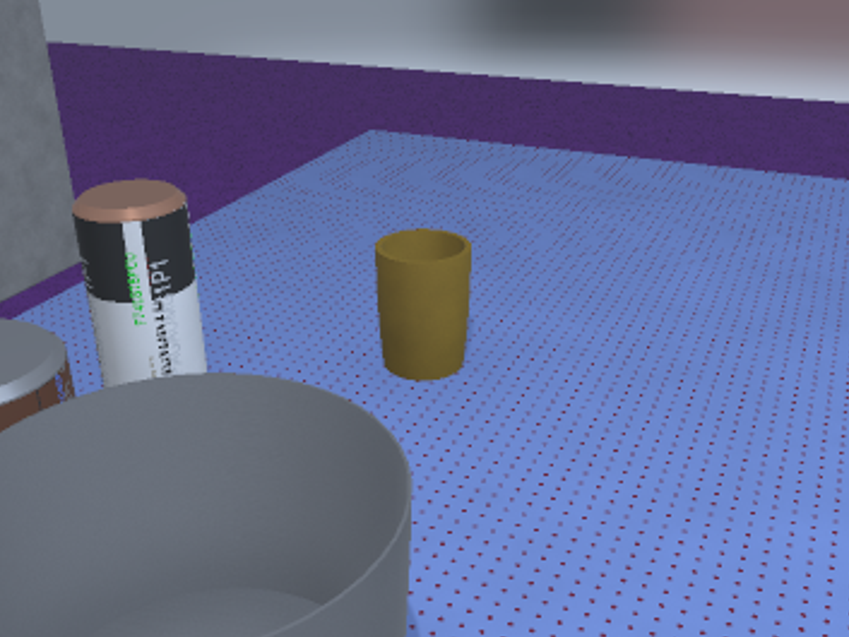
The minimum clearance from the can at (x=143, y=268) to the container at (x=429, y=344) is 4.2 inches.
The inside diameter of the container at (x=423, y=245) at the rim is 1.9 inches.
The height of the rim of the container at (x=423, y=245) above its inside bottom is 2.7 inches.
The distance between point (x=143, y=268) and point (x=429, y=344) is 6.9 inches.
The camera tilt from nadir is 65°.
